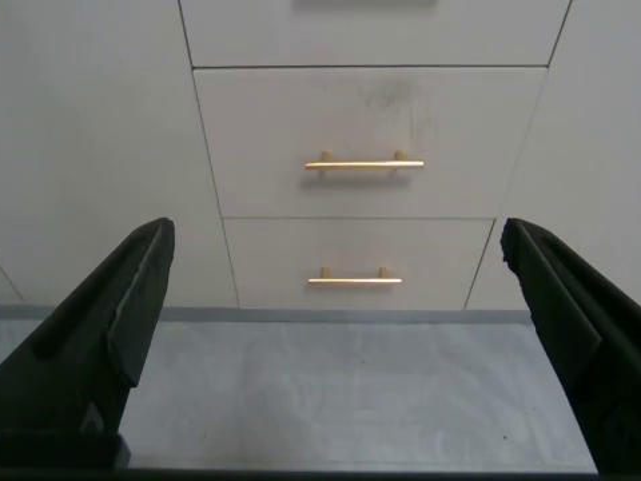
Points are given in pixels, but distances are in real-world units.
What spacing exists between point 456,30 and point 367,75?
0.349 feet

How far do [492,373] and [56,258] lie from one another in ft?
2.62

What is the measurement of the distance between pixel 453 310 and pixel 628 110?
44.8 centimetres

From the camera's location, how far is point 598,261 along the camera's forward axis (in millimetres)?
761

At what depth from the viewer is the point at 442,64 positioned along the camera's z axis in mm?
514

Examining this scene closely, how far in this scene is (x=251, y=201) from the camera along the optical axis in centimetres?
65.1

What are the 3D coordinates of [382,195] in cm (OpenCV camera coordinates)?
(9.2, -6.6, 64.8)

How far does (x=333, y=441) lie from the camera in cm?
70.5

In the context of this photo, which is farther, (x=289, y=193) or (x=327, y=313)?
(x=327, y=313)

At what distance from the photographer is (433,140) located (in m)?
0.58

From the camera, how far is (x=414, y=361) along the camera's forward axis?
0.81 meters

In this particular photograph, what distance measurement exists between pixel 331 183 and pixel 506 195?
262mm

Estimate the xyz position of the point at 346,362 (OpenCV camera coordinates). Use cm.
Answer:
(4.8, 22.4, 80.5)

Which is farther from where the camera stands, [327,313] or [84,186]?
[327,313]

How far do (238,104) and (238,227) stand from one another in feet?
0.70

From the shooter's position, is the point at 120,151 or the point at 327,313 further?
the point at 327,313

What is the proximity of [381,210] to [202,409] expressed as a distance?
1.442 ft

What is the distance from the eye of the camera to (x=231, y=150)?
588mm

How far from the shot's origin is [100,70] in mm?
512

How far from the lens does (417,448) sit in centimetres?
70.9

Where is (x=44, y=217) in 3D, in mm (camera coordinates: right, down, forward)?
(-435, -37, 678)
